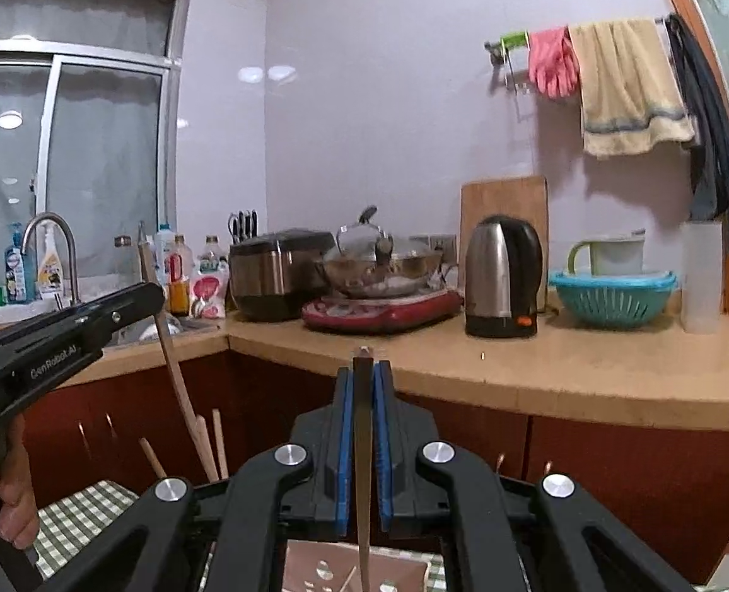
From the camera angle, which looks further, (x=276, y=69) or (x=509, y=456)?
(x=276, y=69)

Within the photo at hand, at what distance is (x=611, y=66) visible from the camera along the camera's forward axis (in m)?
0.668

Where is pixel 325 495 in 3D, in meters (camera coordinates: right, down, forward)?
(-0.008, 0.041, 0.071)

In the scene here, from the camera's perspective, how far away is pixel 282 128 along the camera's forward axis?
5.113 ft

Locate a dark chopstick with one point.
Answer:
(362, 500)

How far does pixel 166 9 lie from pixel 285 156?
41.66 inches

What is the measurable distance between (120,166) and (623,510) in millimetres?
1856

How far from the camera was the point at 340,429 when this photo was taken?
92 mm

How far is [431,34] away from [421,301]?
90.6cm

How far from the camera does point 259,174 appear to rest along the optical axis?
164.1 centimetres

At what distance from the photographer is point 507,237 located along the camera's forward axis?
2.214ft

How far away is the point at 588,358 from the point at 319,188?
46.61 inches

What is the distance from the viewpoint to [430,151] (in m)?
1.136

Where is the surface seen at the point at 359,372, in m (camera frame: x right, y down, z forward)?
(-0.002, 0.023, 0.115)

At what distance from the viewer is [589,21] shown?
0.735 m

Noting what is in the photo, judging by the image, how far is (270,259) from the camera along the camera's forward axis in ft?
3.284

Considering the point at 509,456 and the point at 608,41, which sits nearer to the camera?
the point at 509,456

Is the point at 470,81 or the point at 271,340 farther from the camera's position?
the point at 470,81
